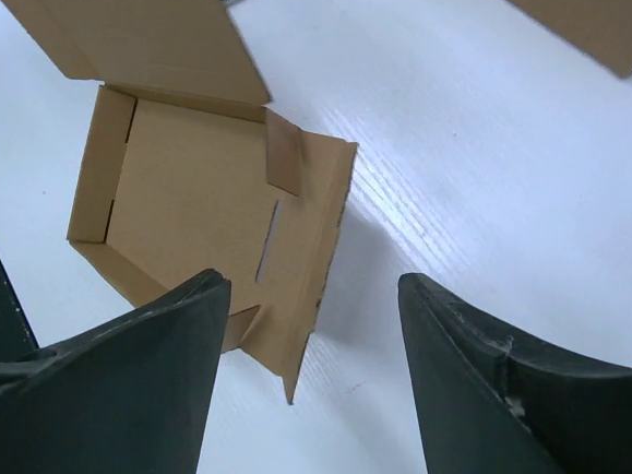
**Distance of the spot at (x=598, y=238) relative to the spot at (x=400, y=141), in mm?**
147 mm or so.

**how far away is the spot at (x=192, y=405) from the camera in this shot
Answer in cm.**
Roughly 10.9 cm.

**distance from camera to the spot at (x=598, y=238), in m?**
Its depth is about 0.272 m.

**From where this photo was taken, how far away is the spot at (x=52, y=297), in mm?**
Roughly 379 mm from the viewpoint.

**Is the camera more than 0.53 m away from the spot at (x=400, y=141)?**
no

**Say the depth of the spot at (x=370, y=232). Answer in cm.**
About 31.2 cm from the camera.

